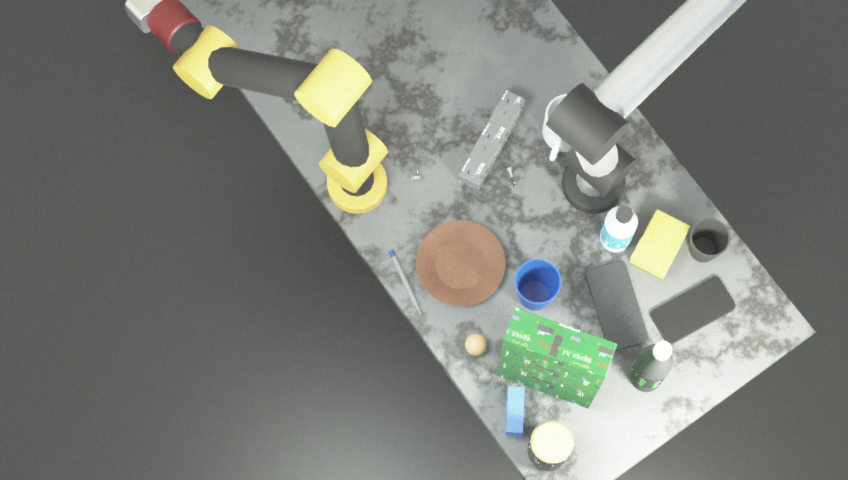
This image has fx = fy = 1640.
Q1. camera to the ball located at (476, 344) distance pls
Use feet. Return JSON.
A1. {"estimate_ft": 10}

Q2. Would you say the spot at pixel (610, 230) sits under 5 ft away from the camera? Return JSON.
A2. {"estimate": false}

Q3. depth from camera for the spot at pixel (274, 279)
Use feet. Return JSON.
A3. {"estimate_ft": 13}

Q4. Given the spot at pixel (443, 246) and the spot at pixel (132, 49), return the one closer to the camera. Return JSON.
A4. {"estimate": "spot at pixel (443, 246)"}

